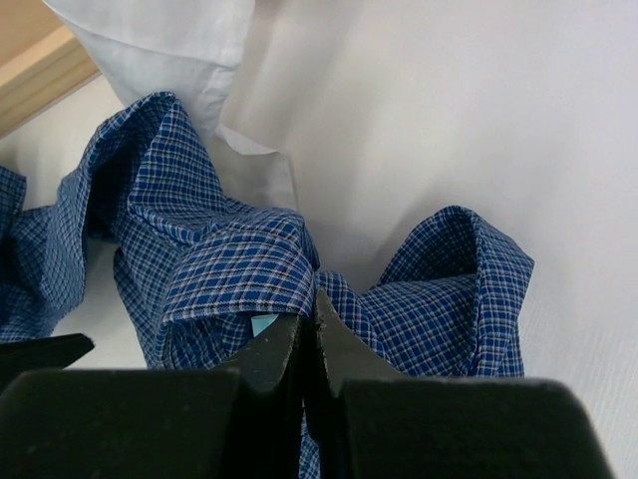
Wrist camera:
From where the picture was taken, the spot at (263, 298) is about 12.9 centimeters away.
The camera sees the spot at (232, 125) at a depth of 36.6 centimeters.
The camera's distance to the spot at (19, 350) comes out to 17.4 centimeters.
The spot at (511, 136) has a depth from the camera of 32.2 centimeters.
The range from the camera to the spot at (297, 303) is 12.6 centimeters.
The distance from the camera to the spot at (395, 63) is 34.1 centimeters.
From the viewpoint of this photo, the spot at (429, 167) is 33.3 centimeters away.
